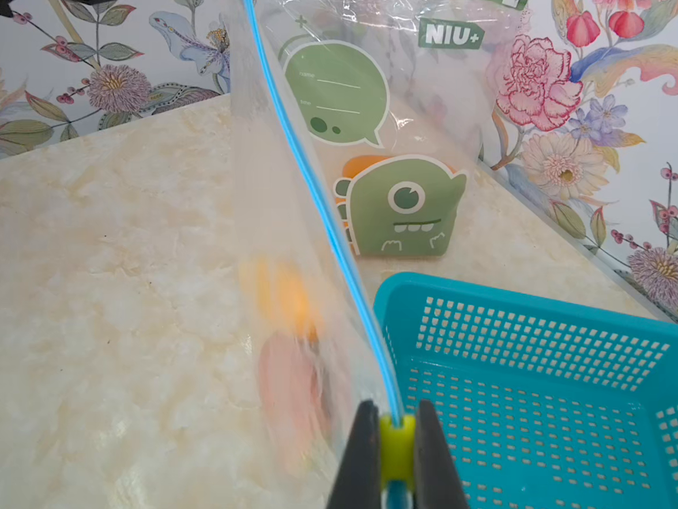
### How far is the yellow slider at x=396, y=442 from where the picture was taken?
Approx. 3.5 in.

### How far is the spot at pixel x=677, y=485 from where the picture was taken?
Approx. 13.8 in.

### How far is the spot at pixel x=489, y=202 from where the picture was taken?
Approx. 23.2 in.

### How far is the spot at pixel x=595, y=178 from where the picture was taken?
Approx. 19.3 in.

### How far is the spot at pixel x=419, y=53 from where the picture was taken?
Approx. 14.1 in.

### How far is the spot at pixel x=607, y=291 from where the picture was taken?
Approx. 19.3 in.

